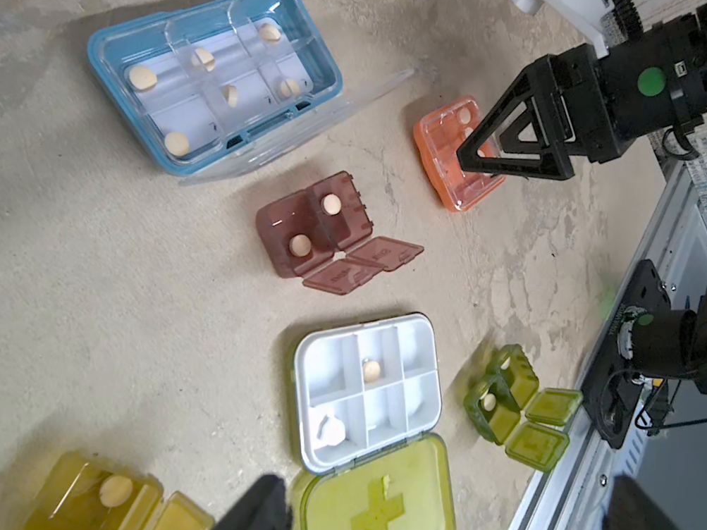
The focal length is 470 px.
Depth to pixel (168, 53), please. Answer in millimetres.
241 mm
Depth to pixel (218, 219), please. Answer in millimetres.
255 mm
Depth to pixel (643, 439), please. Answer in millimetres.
448 mm
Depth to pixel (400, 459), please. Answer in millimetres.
289 mm
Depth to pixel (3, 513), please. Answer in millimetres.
206 mm
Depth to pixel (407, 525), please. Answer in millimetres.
288 mm
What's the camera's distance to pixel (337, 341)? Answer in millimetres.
267 mm
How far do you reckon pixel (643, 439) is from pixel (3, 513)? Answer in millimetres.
492 mm
